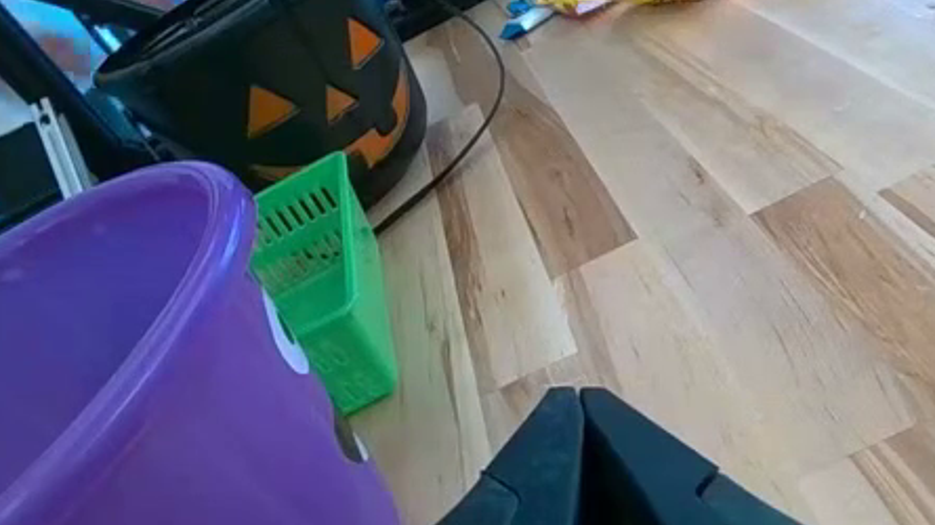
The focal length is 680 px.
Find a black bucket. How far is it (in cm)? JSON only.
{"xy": [265, 76], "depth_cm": 35.6}
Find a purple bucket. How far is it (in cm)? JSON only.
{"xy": [87, 412], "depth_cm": 11.6}
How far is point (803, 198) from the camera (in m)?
0.282
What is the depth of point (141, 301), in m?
0.226
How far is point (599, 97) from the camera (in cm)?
41.9
